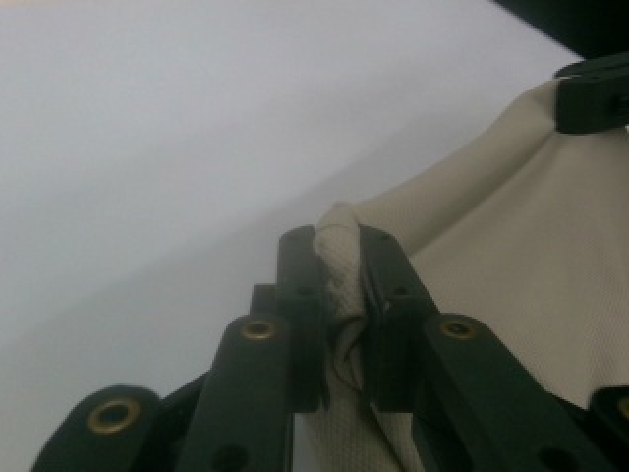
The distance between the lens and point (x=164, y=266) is 16.4 centimetres.
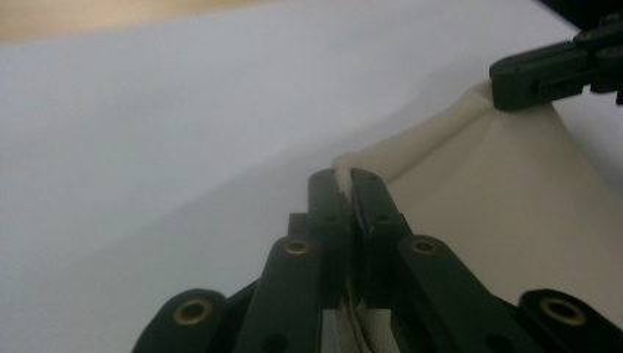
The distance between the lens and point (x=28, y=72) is 14.5 centimetres.
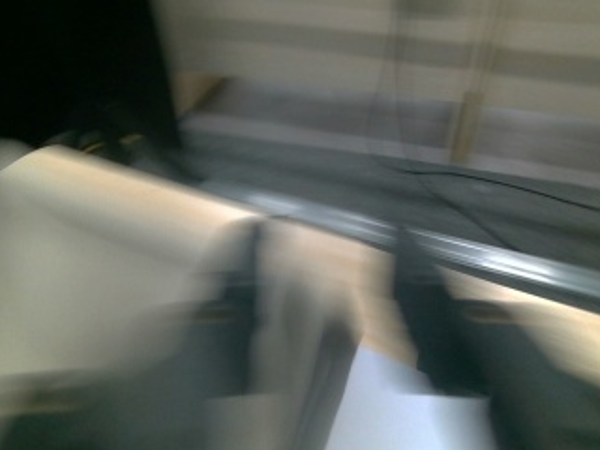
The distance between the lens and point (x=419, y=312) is 7.5 centimetres.
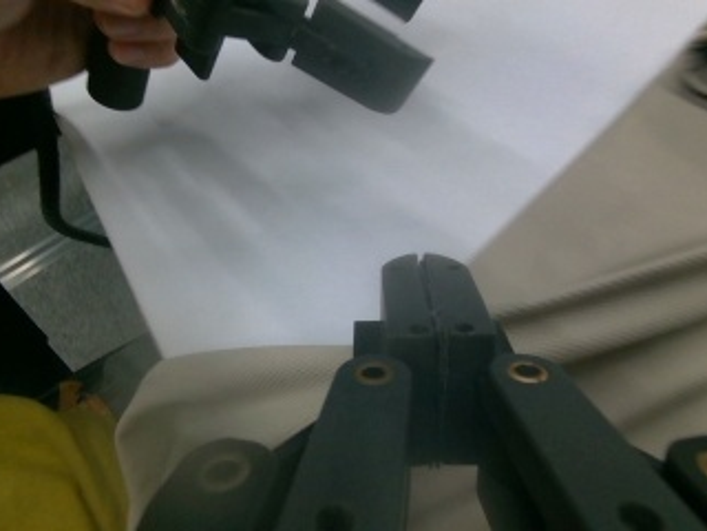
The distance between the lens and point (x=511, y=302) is 14.3 centimetres.
